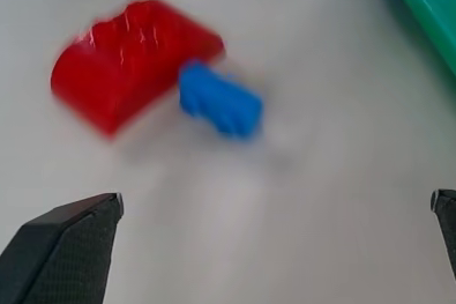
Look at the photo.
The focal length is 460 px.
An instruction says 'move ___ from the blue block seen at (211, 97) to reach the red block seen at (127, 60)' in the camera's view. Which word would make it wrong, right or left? right
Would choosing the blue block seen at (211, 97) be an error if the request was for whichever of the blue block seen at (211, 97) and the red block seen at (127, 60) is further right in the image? no
